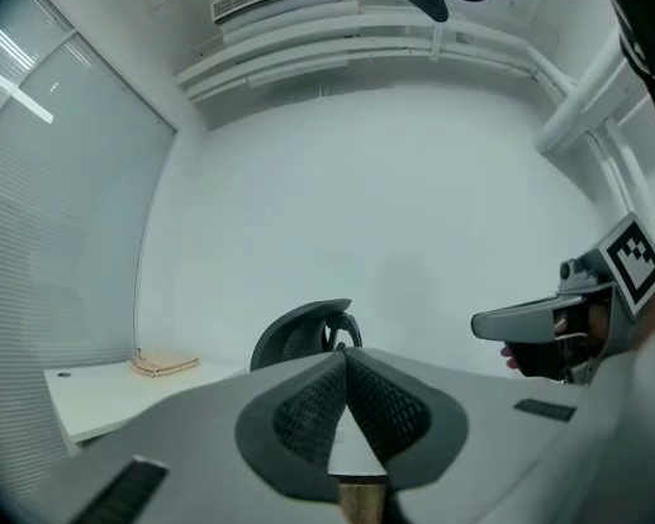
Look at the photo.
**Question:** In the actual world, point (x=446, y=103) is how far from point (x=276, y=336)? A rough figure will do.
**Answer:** 173 cm

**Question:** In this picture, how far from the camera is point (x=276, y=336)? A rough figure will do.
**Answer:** 28 cm

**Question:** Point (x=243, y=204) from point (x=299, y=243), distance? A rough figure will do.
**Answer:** 49 cm

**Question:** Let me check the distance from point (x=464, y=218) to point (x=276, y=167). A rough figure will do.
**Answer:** 116 cm

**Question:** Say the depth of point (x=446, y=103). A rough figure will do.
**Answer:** 98 cm

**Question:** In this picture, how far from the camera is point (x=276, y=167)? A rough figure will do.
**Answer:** 116 cm

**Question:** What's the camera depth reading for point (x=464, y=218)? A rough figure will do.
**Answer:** 84 cm

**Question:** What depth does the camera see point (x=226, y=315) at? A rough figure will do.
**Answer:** 104 cm

